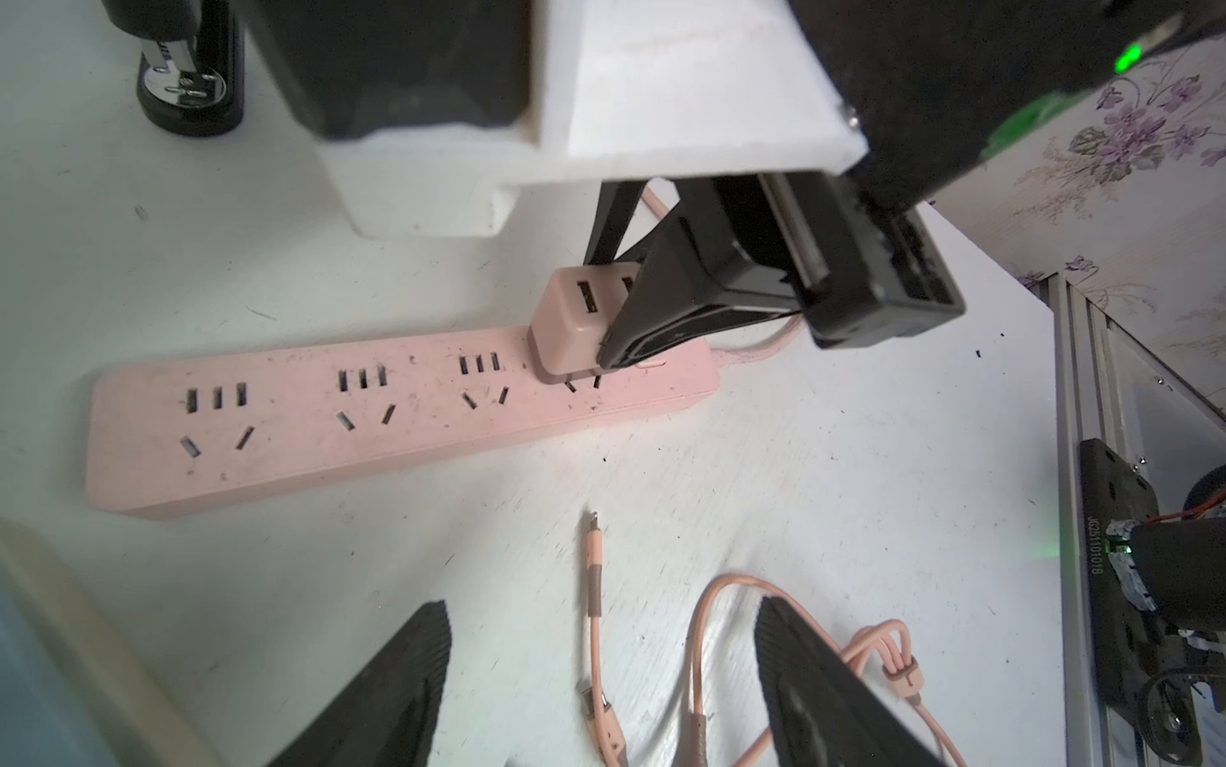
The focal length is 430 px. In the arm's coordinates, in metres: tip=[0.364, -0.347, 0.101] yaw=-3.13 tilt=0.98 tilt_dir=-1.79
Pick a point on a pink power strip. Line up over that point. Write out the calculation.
Pink power strip: at (299, 431)
Spot straight below the gripper: (535, 619)
Offset right in the image ~ -0.088 m
Offset up in the image ~ 0.053 m
Image right, in the arm's axes = (cos(yaw), sin(yaw)) = (cos(-3.13), sin(-3.13)) = (-1.000, -0.012)
Image up, in the arm's axes = (-sin(yaw), cos(yaw)) = (0.012, -1.000)
Move = offset right * image right + offset up * image up = -0.088 * (-1.000, -0.012) + 0.053 * (0.012, -1.000) = (0.089, -0.052) m
Goal = tip + move = (0.364, -0.347) + (0.089, -0.052) = (0.453, -0.399) m
Distance to move = sqrt(0.089**2 + (-0.052)**2) = 0.103 m
Lined up already (within 0.02 m)? 0.103 >= 0.02, so no
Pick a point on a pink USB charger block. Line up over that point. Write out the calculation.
Pink USB charger block: at (576, 325)
Spot straight below the gripper: (535, 619)
Offset right in the image ~ -0.005 m, ignoring height (the point only appears right of the landing spot because of the viewpoint)
Offset up in the image ~ 0.082 m
Image right, in the arm's axes = (cos(yaw), sin(yaw)) = (cos(-3.13), sin(-3.13)) = (-1.000, -0.012)
Image up, in the arm's axes = (-sin(yaw), cos(yaw)) = (0.012, -1.000)
Move = offset right * image right + offset up * image up = -0.005 * (-1.000, -0.012) + 0.082 * (0.012, -1.000) = (0.006, -0.082) m
Goal = tip + move = (0.364, -0.347) + (0.006, -0.082) = (0.370, -0.429) m
Distance to move = sqrt(0.006**2 + (-0.082)**2) = 0.082 m
Lined up already (within 0.02 m)? 0.082 >= 0.02, so no
